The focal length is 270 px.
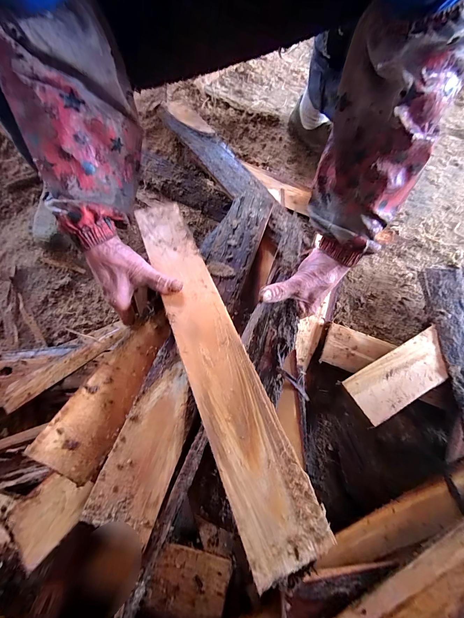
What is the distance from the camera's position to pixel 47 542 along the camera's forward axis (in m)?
0.282

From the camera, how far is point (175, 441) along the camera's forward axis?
302 millimetres

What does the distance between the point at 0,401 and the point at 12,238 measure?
35.9cm

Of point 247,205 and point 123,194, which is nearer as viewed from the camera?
point 123,194

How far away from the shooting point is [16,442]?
39.1 centimetres

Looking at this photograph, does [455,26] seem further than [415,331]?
No

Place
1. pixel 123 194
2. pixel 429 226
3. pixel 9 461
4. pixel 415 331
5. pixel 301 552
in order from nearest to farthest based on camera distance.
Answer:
pixel 301 552 → pixel 123 194 → pixel 9 461 → pixel 415 331 → pixel 429 226

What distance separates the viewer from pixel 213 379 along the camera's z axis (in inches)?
11.57

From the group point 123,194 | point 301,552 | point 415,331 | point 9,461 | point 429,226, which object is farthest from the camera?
point 429,226

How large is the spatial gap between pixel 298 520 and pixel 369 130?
38.0 cm

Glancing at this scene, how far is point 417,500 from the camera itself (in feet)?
1.198

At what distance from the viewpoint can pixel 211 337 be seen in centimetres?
32.2

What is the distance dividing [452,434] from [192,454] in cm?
38.3

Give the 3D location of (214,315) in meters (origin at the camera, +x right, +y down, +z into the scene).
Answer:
(-0.022, 0.008, 0.340)

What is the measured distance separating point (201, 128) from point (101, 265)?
47.2 centimetres

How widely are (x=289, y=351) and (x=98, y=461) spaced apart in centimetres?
26.7

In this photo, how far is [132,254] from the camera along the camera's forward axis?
343mm

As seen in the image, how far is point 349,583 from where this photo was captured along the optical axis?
1.000ft

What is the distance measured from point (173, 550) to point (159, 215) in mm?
464

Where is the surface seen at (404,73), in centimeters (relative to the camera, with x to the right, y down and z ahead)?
(15.1, -20.6, 23.6)

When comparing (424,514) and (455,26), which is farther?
(424,514)

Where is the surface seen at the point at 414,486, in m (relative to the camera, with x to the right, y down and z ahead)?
(0.254, 0.246, 0.375)

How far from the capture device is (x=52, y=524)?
29.1 centimetres
